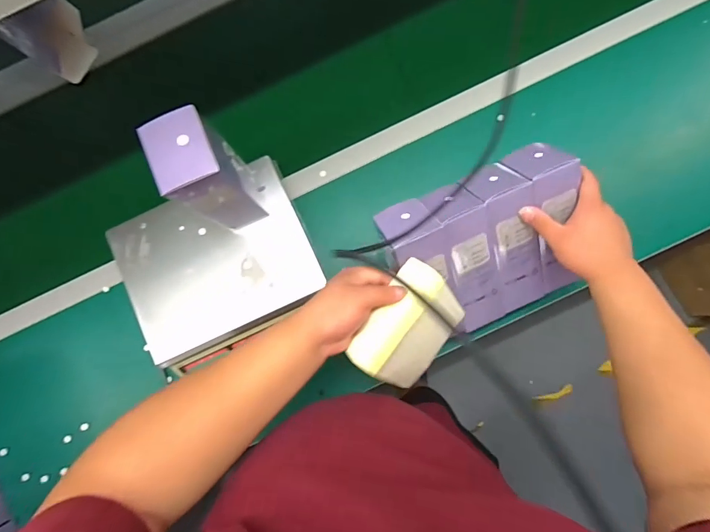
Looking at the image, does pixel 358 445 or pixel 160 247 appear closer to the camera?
pixel 358 445

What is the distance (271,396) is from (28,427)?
0.576 meters

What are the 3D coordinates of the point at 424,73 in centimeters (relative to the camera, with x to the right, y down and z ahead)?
(12.9, -36.1, 75.7)

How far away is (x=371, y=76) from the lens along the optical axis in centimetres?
76.1

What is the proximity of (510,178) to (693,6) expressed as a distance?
1.680 feet

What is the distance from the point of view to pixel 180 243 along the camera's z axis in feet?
1.978

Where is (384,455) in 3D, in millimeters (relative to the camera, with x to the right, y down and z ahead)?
(29, 186, 397)

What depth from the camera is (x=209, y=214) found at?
600 millimetres

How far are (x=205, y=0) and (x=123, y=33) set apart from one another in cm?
16.8

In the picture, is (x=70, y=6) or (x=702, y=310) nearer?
(x=70, y=6)

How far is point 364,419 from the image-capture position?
1.499 feet

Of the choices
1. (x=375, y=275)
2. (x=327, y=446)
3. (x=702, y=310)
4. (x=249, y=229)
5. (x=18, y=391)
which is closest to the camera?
(x=327, y=446)

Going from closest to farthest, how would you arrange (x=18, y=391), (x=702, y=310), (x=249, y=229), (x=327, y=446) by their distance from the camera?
(x=327, y=446) → (x=249, y=229) → (x=18, y=391) → (x=702, y=310)

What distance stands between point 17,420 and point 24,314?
0.592 ft

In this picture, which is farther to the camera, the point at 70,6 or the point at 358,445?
the point at 70,6

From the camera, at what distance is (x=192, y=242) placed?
1.978ft

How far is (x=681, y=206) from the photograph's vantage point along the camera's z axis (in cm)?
76.8

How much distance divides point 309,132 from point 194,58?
249 mm

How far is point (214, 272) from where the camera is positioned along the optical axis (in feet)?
1.953

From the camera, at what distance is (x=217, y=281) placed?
59.3 centimetres

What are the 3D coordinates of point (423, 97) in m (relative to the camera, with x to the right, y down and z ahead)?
(0.129, -0.321, 0.770)

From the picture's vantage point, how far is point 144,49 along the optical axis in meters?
0.727

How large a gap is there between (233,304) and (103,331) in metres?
0.306
